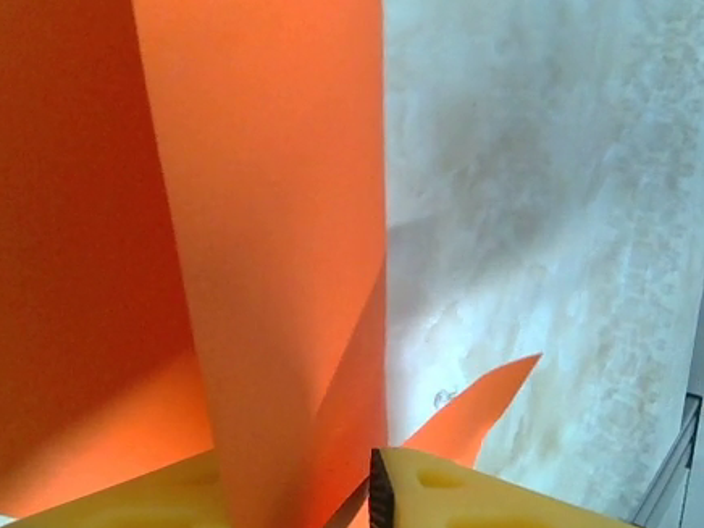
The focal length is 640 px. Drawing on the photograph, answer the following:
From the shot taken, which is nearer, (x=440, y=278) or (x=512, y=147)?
(x=440, y=278)

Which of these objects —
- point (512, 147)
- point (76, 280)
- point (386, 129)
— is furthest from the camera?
point (512, 147)

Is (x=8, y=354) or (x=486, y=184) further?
(x=486, y=184)

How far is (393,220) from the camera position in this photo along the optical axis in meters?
0.160

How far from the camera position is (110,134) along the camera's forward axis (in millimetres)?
90

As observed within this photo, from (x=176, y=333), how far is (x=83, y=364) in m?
0.015

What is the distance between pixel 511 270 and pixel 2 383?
0.172 metres

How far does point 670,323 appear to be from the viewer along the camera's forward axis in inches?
18.43

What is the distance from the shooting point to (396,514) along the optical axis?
0.074 m

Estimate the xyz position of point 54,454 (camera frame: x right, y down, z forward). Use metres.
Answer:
(-0.045, 0.029, 0.093)

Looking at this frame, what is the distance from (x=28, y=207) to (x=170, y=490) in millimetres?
42

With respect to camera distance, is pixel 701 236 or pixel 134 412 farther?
pixel 701 236

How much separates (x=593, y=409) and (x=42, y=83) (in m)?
0.325

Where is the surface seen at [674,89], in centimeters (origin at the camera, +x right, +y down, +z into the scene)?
(17.9, -9.7, 35.9)

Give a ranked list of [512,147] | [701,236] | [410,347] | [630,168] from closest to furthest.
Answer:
[410,347], [512,147], [630,168], [701,236]

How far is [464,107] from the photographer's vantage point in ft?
0.584

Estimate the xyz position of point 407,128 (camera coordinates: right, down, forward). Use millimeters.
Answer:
(14, -34, 158)

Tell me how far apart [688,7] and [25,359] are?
0.386 meters

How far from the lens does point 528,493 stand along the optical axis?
3.01 inches

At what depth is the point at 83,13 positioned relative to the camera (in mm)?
83

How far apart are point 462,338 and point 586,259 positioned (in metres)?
0.113

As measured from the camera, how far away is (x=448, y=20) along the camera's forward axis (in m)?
0.163

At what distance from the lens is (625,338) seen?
0.368m
